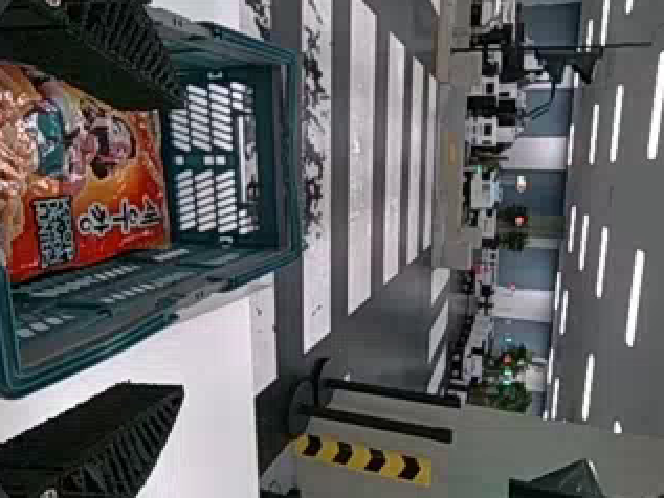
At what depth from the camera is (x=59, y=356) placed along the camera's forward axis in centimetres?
24.2

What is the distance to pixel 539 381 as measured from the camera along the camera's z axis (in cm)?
1255.8

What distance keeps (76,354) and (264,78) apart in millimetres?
300

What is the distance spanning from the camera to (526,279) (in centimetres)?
1352.4

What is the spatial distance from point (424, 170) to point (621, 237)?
11.513ft

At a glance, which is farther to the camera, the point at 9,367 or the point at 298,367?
the point at 298,367

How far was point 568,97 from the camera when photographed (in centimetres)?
1231.2

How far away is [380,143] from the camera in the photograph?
3763 millimetres

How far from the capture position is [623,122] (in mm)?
6988

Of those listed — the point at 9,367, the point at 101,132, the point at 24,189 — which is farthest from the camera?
the point at 101,132

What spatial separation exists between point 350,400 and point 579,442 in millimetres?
1460

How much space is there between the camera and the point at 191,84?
0.477 metres

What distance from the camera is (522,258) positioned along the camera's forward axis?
13504 millimetres

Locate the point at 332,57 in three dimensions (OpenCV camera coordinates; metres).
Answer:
(0.004, -1.161, 2.739)

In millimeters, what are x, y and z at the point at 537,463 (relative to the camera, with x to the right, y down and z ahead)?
(1124, 1177, 2417)

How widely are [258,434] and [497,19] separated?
8.137 m

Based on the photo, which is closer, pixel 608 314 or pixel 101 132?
pixel 101 132

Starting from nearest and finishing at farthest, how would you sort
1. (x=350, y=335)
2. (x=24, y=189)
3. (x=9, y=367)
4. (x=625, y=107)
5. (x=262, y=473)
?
(x=9, y=367) < (x=24, y=189) < (x=262, y=473) < (x=350, y=335) < (x=625, y=107)

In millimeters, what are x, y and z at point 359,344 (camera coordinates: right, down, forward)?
(226, 771, 3677)

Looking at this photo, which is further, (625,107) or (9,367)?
(625,107)

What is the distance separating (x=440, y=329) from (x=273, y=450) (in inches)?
234.99

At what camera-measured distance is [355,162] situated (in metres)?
3.266

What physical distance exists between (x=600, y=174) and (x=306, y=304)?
8018 mm
